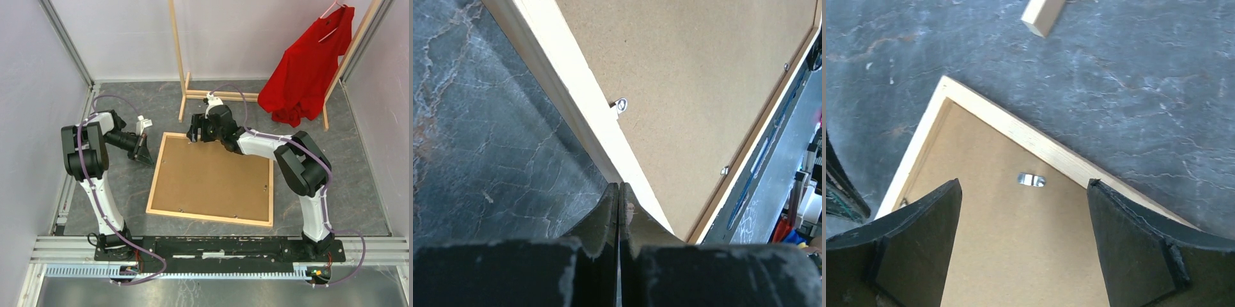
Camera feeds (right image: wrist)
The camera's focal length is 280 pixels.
Compared with the fingertips, the far-corner clip seen at column 1030, row 179 sits off to the side by 0.005 m right.
From where the picture was taken, the far-corner clip seen at column 1030, row 179 is about 0.212 m away.
